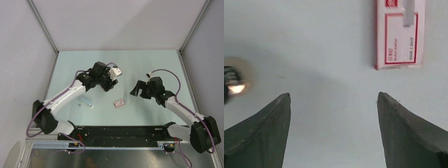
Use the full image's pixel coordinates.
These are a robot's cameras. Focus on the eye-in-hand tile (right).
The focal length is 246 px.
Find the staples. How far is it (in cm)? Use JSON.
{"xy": [408, 11], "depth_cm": 20.0}
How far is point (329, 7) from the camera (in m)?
0.21
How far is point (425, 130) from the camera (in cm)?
8.4
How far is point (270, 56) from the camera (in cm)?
22.3
